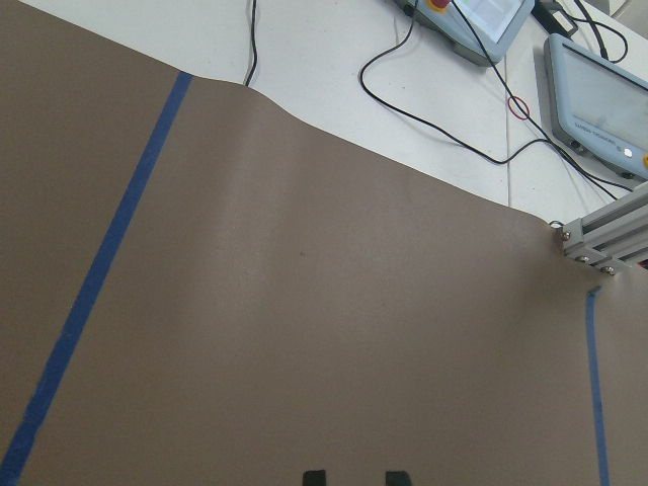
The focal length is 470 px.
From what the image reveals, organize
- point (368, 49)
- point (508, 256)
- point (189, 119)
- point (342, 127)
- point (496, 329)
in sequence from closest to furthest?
point (189, 119) < point (496, 329) < point (508, 256) < point (342, 127) < point (368, 49)

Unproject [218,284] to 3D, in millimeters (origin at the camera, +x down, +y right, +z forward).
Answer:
(25, -69, 306)

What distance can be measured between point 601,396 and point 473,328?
13.6 cm

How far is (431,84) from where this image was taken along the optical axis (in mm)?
649

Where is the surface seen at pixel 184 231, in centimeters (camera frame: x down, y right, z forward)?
(-1.0, -9.2, 31.1)

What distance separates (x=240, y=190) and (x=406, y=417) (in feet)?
0.644

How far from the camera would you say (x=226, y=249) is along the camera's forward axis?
1.042 ft

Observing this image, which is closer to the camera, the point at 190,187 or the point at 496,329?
the point at 190,187

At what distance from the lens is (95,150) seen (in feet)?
1.011

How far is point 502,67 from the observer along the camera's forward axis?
73.6 centimetres

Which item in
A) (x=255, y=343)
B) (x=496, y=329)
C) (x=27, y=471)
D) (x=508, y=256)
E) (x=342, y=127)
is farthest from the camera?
(x=342, y=127)

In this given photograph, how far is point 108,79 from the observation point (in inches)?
13.12

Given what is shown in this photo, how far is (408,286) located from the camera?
0.366 m

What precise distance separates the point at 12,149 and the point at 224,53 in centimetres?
29.5

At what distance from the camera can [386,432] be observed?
311 mm

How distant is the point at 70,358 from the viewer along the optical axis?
255mm

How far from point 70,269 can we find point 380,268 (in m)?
0.210

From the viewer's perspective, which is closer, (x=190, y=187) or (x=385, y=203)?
(x=190, y=187)

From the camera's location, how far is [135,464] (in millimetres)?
248

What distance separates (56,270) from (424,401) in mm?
251

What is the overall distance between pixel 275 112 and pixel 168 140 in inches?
3.63

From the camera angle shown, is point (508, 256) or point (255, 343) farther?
point (508, 256)

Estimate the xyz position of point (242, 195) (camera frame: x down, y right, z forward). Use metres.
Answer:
(-0.036, -0.059, 0.339)
